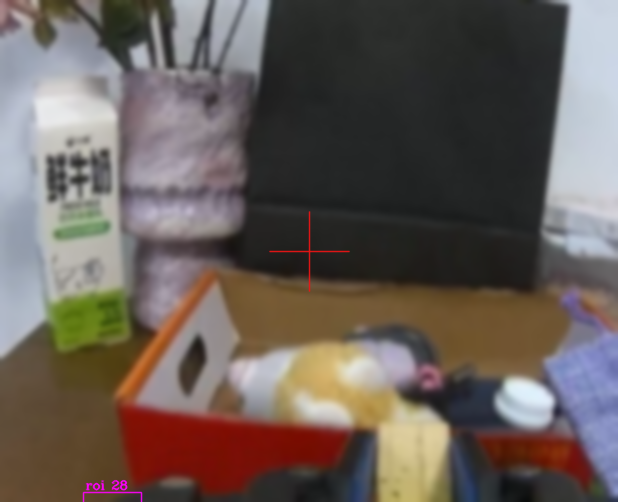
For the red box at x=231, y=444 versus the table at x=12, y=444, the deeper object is the table.
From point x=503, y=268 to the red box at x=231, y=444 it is 296 millimetres.
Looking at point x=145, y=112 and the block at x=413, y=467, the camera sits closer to the block at x=413, y=467.
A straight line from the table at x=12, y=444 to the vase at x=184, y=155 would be 260 millimetres long.
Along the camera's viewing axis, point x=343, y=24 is 454 millimetres out.
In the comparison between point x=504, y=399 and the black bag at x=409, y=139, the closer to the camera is point x=504, y=399.
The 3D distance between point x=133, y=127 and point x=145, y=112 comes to 18 millimetres.
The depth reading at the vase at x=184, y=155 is 472 millimetres.
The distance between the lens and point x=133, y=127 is 474 millimetres.
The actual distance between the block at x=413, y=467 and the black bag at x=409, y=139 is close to 370 millimetres.
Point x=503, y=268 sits 476 millimetres from the camera.
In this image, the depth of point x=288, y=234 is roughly 494 millimetres.
